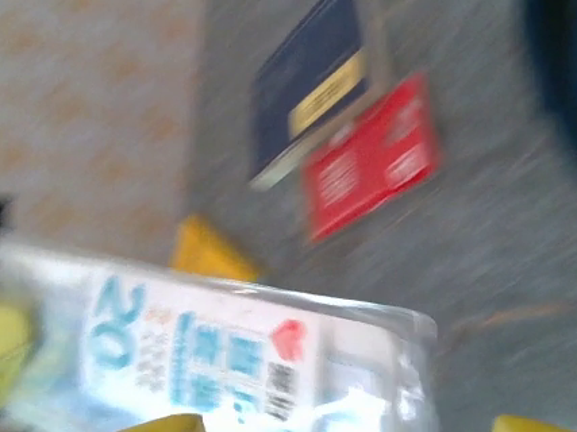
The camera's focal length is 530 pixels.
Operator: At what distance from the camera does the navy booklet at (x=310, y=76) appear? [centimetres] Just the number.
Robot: 48.9
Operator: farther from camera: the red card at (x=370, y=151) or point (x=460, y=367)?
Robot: red card at (x=370, y=151)
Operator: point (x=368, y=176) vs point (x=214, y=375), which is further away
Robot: point (x=368, y=176)
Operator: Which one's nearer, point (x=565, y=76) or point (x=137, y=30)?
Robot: point (x=565, y=76)
